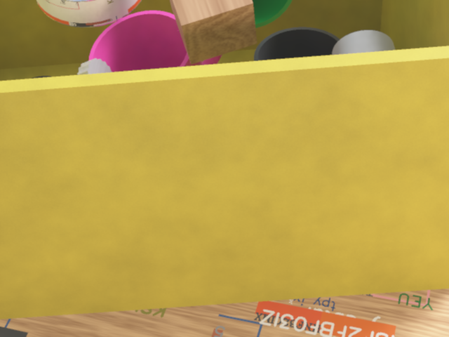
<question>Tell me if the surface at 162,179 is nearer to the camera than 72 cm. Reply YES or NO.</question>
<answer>YES</answer>
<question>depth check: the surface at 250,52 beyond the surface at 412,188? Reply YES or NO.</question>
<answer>YES</answer>
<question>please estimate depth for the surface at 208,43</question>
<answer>56.3 cm.</answer>
